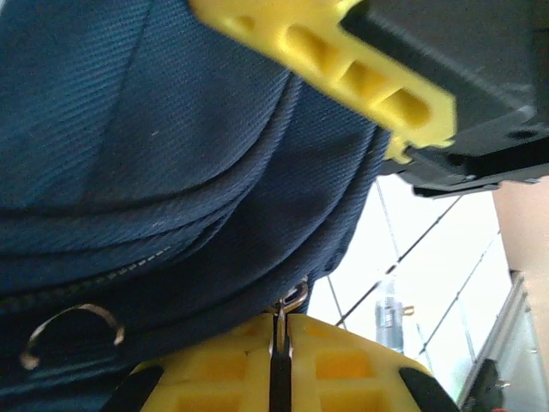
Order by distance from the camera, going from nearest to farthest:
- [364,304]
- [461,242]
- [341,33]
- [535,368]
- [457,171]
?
[341,33], [457,171], [364,304], [461,242], [535,368]

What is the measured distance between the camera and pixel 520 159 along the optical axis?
0.081 meters

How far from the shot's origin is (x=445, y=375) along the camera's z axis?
1.237 ft

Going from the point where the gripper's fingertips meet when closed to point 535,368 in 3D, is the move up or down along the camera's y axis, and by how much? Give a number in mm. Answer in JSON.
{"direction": "down", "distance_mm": 254}

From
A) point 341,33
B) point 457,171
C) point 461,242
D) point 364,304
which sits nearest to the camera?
point 341,33

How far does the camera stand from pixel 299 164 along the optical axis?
8.5cm

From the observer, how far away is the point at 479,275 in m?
0.464

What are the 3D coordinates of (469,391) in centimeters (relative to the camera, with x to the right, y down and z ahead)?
(24.3, 22.7, 41.5)

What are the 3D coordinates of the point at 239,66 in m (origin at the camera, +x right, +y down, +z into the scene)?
(-0.008, -0.034, 0.081)

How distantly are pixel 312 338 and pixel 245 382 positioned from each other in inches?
0.84

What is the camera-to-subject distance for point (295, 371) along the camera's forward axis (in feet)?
0.206

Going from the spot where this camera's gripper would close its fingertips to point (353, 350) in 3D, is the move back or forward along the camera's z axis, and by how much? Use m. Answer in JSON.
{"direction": "back", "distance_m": 0.023}

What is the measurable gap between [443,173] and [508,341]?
1.871ft

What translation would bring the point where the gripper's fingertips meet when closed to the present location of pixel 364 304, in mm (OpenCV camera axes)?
(76, 47, 193)

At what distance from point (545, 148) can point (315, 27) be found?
2.34 inches

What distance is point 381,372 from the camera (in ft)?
0.206

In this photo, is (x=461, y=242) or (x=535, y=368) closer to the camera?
(x=461, y=242)

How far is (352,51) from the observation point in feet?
0.205

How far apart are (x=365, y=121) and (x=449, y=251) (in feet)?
1.257

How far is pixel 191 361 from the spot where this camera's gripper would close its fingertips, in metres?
0.033

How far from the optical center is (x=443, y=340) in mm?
378

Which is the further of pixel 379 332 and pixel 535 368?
pixel 535 368

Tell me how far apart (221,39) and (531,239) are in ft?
2.162

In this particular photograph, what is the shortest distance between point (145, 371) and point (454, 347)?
16.92 inches

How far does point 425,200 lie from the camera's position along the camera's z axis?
1.232ft

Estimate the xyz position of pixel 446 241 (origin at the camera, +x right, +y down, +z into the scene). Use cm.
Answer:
(20.7, 4.0, 40.3)
